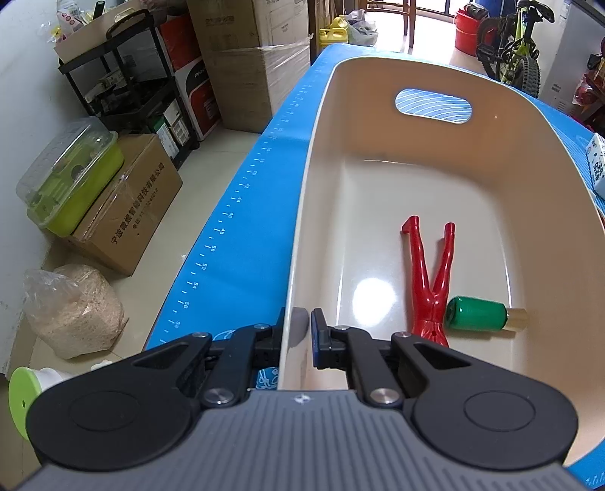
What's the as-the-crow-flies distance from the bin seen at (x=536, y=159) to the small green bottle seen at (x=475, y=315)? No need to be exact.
approx. 0.16 meters
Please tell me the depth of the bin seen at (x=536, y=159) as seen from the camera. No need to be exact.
approx. 0.19 meters
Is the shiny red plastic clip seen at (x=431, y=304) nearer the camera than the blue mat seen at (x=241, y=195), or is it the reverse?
the shiny red plastic clip
